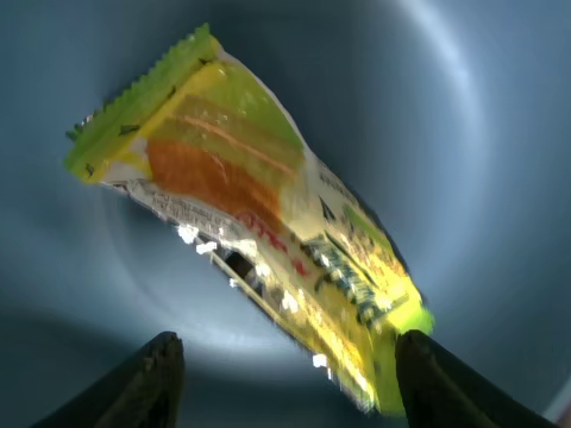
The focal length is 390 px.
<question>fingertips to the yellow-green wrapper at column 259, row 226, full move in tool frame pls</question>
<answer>Left: 0.7 cm; up: 2.0 cm; forward: 2.7 cm.</answer>
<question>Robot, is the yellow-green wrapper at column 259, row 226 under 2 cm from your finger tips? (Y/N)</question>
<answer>N.</answer>
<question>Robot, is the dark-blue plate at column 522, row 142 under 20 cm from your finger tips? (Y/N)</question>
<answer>Y.</answer>
